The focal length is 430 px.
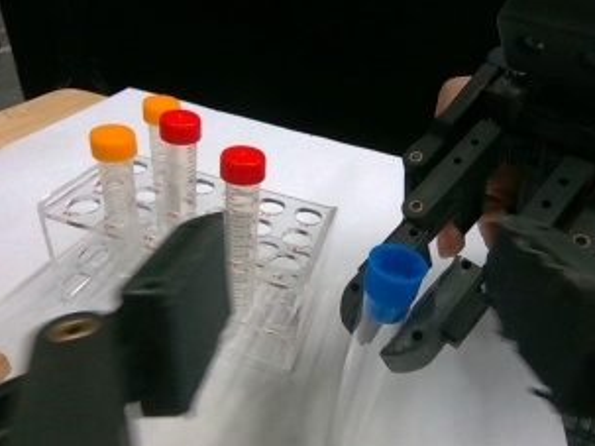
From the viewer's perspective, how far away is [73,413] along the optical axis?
52 millimetres

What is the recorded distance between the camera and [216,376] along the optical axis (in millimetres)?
247

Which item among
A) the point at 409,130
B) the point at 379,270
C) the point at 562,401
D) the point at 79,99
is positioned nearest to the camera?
the point at 562,401

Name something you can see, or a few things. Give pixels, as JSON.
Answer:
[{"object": "clear rack", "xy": [297, 213]}]

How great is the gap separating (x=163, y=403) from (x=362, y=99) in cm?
99.8

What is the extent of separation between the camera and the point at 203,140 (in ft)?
1.575

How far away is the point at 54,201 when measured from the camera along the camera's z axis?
9.54 inches

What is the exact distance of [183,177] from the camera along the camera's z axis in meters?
0.238

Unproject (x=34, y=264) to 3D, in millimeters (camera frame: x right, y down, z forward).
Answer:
(-181, 28, 300)

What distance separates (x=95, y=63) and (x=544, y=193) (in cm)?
152.0

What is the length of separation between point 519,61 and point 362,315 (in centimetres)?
10.7

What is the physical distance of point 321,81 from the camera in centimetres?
102.9

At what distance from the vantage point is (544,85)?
150 mm

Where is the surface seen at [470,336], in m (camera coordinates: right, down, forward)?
(0.123, 0.081, 0.294)

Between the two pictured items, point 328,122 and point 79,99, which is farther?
point 328,122

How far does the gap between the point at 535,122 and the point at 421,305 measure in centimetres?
8.0

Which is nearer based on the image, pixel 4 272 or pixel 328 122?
pixel 4 272

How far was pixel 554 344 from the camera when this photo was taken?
2.79 inches
